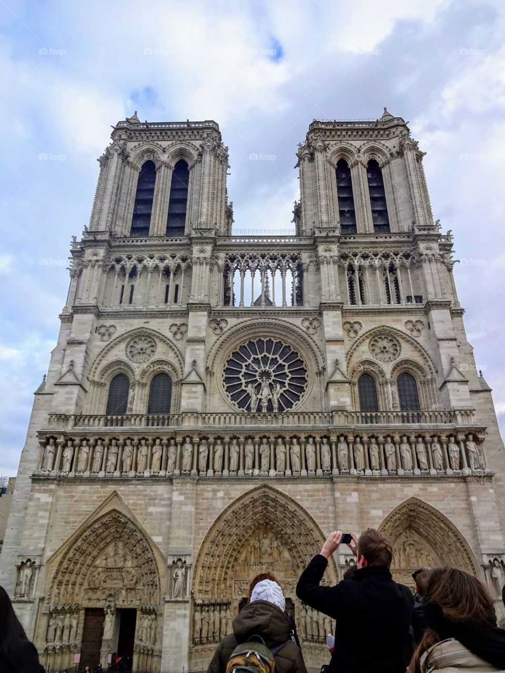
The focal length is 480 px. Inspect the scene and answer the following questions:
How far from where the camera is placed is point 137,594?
1638 cm

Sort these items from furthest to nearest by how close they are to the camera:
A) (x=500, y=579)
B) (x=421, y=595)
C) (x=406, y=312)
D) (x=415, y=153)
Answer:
(x=415, y=153) → (x=406, y=312) → (x=500, y=579) → (x=421, y=595)

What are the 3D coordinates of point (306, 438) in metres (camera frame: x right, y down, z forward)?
(2.01, 3.75, 17.70)

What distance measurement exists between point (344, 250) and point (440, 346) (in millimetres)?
6449

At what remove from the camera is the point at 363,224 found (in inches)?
947

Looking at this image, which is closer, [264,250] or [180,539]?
[180,539]

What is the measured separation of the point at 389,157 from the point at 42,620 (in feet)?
84.2

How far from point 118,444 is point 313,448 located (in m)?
7.26

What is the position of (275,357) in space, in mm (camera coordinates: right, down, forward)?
(1005, 913, 21094)

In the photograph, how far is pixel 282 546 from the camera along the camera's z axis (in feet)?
56.1

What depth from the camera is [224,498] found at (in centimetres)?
1678

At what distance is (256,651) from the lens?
2.58 metres

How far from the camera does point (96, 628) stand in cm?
1631

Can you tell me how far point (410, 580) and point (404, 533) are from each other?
4.94 ft

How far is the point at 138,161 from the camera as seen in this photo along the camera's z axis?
26188mm

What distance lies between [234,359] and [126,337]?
4.86 meters

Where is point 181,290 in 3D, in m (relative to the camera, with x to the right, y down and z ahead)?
(-3.30, -2.13, 22.23)

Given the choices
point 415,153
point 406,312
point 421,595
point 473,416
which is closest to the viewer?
point 421,595

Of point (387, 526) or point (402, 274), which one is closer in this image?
point (387, 526)

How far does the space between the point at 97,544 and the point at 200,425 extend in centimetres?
550

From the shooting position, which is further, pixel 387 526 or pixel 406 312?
pixel 406 312

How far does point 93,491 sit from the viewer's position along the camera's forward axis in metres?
17.2

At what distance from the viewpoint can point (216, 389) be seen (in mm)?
20125
